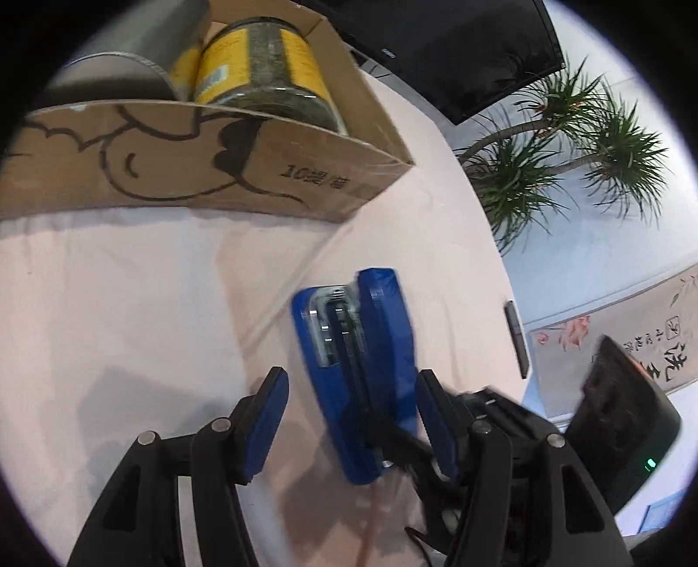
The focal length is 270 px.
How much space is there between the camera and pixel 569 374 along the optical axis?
4.180ft

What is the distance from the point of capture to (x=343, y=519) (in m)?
0.123

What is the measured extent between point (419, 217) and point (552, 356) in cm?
167.8

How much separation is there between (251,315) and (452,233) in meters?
0.356

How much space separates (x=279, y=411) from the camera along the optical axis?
0.098 m

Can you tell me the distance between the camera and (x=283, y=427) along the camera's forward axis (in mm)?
126

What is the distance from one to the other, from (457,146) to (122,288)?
158.2cm

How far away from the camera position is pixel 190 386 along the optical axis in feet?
0.335

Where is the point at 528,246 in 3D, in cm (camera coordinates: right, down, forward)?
(105.6, -30.0, 130.8)

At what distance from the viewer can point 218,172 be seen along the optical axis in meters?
0.109

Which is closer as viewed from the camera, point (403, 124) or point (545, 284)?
point (403, 124)

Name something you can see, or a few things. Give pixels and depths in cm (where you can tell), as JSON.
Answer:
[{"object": "yellow-labelled jar", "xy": [266, 70]}, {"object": "cardboard box", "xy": [183, 170], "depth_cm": 9.6}, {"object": "grey can", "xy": [127, 52]}, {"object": "small black bar", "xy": [517, 340], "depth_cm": 49.3}, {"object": "dark screen", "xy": [458, 48]}, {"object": "blue stapler", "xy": [358, 371], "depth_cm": 14.7}]

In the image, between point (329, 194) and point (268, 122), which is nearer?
point (268, 122)

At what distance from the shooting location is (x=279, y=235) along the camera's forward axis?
16.6cm

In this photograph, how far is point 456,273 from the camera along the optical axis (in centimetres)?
35.0

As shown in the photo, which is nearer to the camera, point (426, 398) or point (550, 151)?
point (426, 398)

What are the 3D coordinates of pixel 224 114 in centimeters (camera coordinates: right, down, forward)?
(-4.8, -7.0, 7.8)

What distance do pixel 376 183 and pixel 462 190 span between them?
0.529 meters
